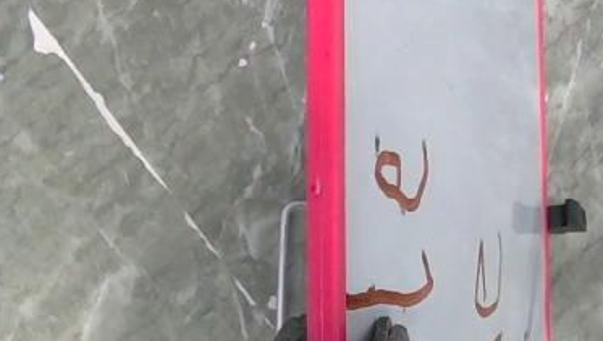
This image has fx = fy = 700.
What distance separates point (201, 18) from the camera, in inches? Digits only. 14.4
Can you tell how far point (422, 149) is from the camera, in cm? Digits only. 18.1
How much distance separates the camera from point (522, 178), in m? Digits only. 0.322
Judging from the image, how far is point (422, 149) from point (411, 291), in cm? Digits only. 3.9
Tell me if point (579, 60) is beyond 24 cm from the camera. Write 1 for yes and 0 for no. 1
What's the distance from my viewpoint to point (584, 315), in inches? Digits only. 15.4
